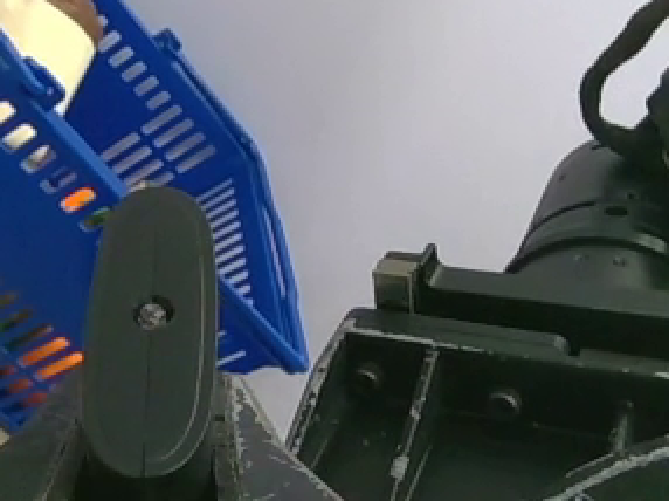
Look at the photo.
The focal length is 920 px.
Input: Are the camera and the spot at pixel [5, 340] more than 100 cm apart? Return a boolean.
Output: False
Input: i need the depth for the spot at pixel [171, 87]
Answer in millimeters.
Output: 738 mm.
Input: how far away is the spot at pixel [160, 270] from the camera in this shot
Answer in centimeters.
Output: 10 cm.
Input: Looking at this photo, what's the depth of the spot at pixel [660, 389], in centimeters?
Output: 19 cm.
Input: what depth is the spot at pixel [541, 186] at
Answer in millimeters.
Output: 800 mm.
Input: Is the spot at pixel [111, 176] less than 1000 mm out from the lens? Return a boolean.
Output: True
